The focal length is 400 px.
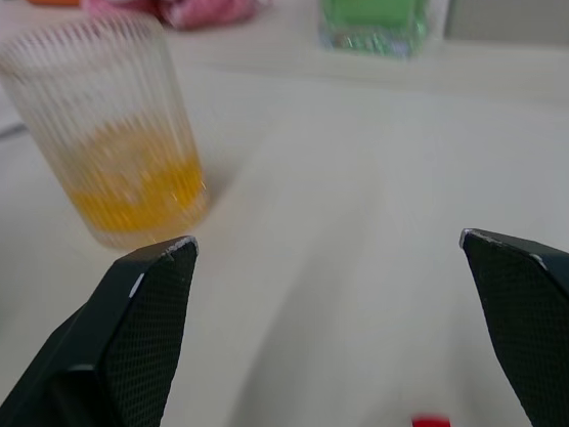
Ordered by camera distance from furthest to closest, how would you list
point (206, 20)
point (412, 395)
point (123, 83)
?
point (206, 20) > point (123, 83) > point (412, 395)

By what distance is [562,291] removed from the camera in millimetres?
65

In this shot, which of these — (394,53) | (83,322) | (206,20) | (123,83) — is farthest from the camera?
(206,20)

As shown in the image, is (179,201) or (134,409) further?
(179,201)

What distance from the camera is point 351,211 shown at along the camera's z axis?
19.8 cm

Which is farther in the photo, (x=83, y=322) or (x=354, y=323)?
(x=354, y=323)

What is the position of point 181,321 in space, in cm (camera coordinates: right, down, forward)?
(-2.2, 2.3, 8.8)

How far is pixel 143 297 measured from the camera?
6.9 centimetres

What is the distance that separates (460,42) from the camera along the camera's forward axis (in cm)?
33.3

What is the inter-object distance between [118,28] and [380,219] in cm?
15.0

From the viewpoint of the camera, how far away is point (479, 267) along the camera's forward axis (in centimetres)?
9.5

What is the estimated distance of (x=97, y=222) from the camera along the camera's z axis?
195 millimetres

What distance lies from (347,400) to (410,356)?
0.088ft

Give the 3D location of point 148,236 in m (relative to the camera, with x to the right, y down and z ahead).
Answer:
(-0.067, 0.011, 0.200)

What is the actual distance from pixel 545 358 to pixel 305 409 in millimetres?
82

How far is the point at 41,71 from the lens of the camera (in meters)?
0.14

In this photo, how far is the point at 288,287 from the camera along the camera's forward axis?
16.7 cm

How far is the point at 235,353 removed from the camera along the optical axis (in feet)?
0.48

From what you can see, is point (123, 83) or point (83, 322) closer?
point (83, 322)

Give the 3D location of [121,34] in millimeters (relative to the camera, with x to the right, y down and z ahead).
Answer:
(-75, -82, 186)

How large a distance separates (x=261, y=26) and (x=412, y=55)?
158 millimetres

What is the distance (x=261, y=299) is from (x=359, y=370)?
4.8 cm

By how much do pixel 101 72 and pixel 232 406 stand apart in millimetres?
126
